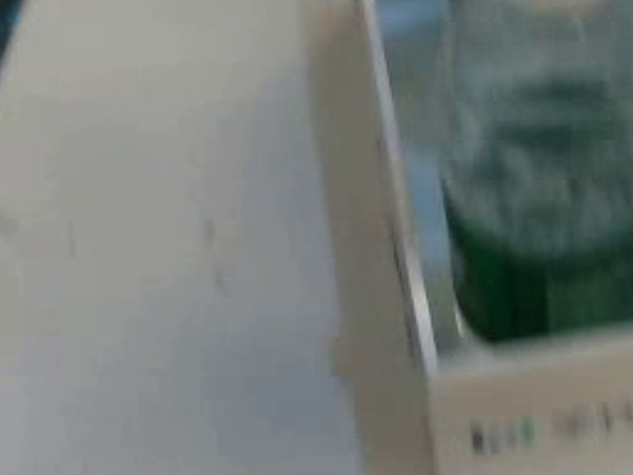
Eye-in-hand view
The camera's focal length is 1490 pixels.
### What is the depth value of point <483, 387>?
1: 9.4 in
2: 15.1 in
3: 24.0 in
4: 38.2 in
2

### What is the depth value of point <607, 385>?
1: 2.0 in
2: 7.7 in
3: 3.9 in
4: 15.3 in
4

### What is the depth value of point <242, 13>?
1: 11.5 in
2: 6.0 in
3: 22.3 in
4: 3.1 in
3

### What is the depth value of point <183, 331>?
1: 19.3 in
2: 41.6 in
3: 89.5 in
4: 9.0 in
1

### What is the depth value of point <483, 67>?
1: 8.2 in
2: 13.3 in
2

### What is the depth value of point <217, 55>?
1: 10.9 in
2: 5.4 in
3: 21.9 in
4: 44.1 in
3

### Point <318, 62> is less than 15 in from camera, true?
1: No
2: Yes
1

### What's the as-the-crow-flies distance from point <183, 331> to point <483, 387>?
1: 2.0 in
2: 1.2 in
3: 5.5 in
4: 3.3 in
3

